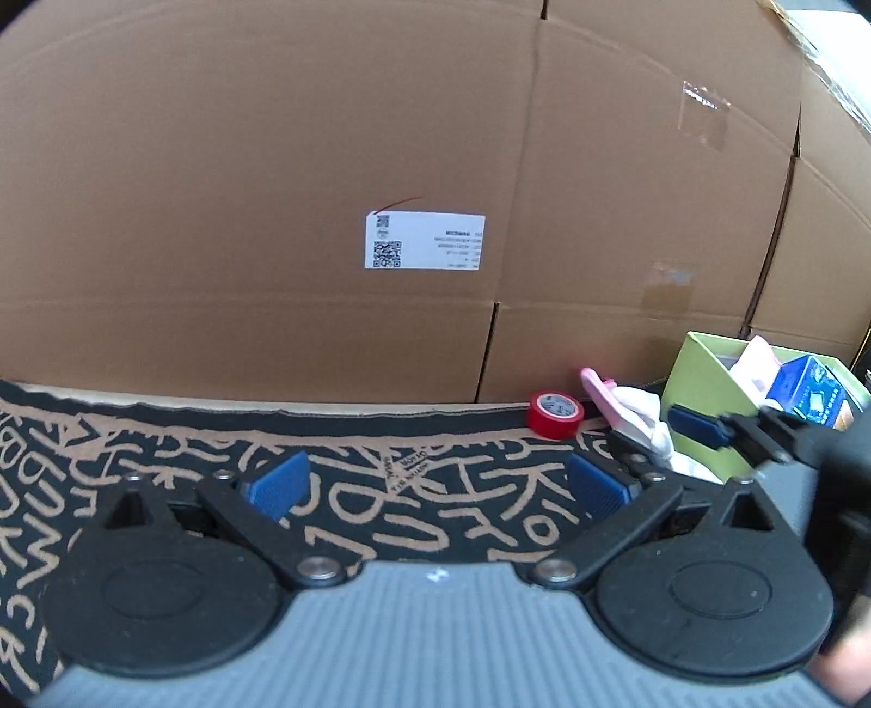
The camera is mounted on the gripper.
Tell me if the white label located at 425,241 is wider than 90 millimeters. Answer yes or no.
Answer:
no
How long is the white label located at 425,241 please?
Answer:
About 83 millimeters, I think.
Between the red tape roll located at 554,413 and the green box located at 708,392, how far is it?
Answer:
The distance is about 132 millimeters.
